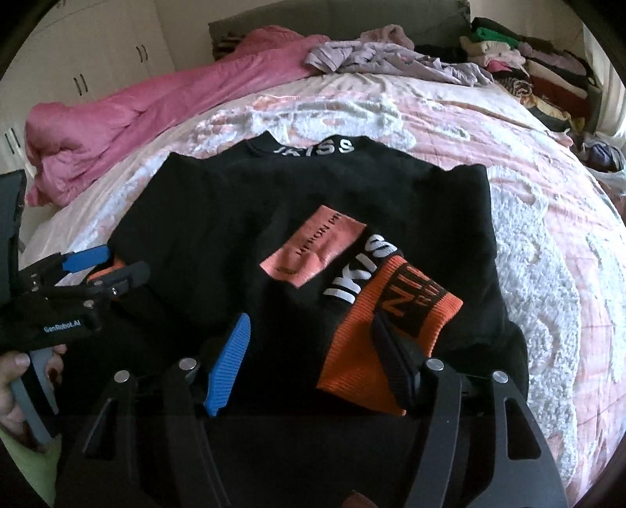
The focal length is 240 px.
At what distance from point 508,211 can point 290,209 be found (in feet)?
0.683

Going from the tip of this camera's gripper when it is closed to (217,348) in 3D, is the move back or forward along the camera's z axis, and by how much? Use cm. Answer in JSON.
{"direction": "back", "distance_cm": 4.7}

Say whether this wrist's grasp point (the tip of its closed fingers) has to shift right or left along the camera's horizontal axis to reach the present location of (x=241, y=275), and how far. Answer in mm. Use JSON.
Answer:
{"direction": "left", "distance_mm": 45}

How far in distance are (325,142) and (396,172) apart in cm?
8.7

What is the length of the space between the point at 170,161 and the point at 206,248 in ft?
0.611

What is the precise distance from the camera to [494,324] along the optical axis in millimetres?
96

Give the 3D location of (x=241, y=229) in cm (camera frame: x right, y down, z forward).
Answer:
(-5.4, -2.1, 17.8)

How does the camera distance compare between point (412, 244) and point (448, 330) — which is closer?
point (448, 330)

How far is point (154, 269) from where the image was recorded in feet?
0.523

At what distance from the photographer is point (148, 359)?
12.1 cm

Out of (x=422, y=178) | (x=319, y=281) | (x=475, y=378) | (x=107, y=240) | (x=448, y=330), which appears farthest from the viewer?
(x=107, y=240)

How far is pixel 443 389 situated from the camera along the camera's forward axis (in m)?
0.056

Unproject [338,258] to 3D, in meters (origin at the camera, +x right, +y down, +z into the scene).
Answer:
(0.017, 0.001, 0.148)

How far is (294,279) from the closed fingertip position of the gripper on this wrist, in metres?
0.027

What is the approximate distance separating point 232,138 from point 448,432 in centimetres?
43.5

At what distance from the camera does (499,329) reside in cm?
9.4

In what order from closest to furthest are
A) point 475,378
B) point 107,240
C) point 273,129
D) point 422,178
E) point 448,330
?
1. point 475,378
2. point 448,330
3. point 422,178
4. point 107,240
5. point 273,129

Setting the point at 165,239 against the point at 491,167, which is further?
the point at 491,167

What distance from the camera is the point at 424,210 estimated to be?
17.1 centimetres

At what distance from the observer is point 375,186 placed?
0.199 meters

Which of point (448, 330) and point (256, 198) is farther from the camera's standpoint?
point (256, 198)

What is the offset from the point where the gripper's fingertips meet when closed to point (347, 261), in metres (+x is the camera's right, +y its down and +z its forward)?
(0.021, -0.034, 0.016)

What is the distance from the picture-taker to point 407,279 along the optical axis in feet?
0.398

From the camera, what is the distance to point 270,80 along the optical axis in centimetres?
66.6

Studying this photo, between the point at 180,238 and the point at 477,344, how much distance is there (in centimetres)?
22.3

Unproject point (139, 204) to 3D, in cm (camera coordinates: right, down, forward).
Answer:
(-19.9, -6.0, 22.2)

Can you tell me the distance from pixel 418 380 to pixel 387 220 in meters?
0.127
